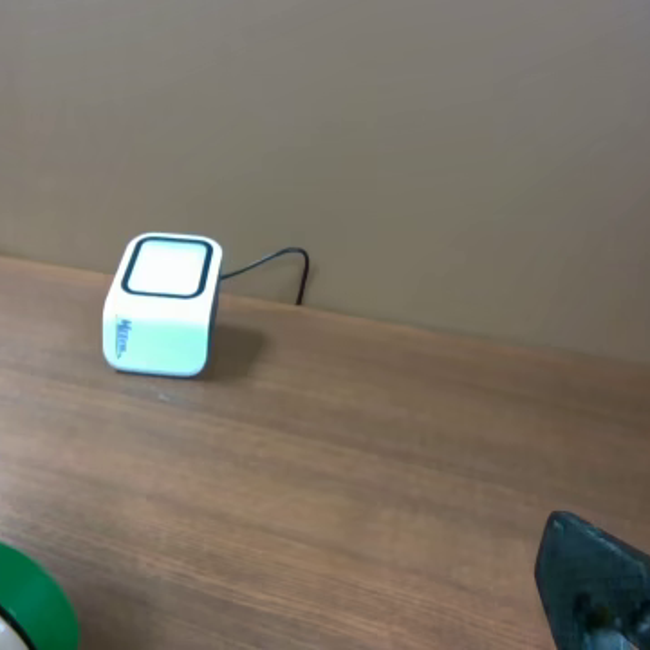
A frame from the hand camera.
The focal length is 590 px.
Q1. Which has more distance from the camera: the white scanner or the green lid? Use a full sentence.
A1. Measured from the camera, the farther of the green lid and the white scanner is the white scanner.

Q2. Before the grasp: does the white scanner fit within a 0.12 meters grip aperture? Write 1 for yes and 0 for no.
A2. 1

